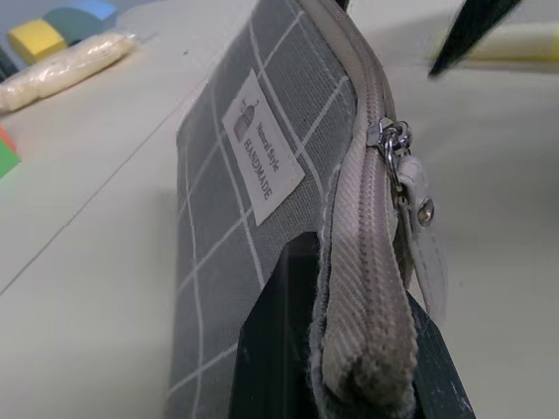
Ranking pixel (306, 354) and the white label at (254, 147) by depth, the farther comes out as the white label at (254, 147).
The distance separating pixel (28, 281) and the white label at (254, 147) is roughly 174 mm.
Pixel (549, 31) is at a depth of 243 mm.
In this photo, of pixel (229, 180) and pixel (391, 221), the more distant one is pixel (229, 180).
